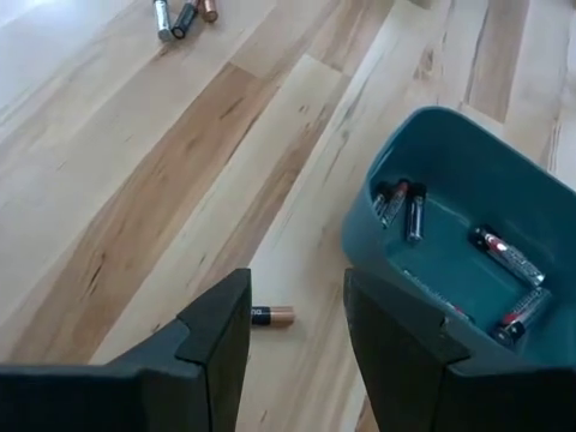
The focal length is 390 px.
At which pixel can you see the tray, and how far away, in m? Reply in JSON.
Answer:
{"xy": [553, 228], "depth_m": 0.249}

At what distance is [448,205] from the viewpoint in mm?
273

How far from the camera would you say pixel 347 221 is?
0.235 meters

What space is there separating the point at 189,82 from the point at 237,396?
0.238 meters

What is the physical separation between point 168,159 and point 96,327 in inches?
4.21

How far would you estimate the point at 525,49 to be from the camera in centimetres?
40.7

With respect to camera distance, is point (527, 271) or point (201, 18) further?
point (201, 18)

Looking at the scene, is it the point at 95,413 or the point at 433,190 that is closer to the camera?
the point at 95,413

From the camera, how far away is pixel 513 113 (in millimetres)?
352

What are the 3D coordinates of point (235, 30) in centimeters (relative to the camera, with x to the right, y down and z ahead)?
(-4.2, -14.7, 30.8)

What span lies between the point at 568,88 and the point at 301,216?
1.080 feet

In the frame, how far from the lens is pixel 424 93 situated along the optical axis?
0.333 metres

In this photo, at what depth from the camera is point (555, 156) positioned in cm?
34.0

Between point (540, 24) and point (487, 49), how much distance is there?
10.5cm

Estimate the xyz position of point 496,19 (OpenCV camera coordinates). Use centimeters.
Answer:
(21.8, -20.6, 41.8)

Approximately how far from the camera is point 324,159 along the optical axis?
0.273 m

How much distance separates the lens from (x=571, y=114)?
0.375 m

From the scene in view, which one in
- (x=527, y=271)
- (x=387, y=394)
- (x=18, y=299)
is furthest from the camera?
(x=527, y=271)
